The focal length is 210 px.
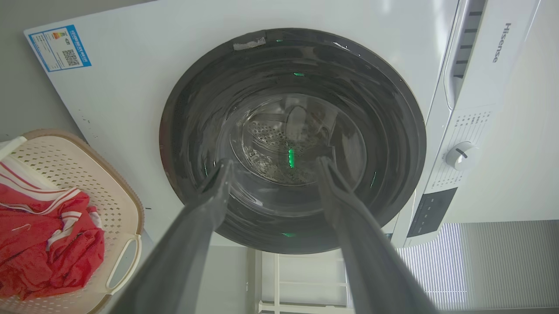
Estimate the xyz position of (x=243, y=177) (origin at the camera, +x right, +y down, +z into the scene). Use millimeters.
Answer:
(-84, 66, 517)

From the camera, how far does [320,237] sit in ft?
1.656

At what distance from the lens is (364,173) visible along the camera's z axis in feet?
1.409

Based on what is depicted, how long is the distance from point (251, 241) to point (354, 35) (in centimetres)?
48.2

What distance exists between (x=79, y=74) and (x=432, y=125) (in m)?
0.677

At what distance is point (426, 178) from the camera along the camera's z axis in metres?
0.461

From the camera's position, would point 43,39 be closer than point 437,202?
Yes

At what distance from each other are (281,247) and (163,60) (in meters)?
0.475

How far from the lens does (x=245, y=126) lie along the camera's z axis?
46.0 centimetres

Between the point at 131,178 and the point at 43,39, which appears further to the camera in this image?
the point at 131,178

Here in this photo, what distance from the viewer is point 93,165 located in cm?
39.1

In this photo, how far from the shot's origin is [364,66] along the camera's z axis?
0.309 metres

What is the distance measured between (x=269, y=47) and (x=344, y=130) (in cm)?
20.6

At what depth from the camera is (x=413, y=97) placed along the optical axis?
12.74 inches

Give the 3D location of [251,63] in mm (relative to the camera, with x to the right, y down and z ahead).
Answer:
(-39, -131, 322)

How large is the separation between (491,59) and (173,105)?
1.749 ft

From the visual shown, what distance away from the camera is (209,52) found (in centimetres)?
31.4

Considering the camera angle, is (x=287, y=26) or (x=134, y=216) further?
(x=134, y=216)

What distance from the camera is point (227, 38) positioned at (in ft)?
1.074

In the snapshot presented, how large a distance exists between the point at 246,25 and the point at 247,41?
3.8 cm

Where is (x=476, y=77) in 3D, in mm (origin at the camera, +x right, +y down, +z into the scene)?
(333, -123, 343)
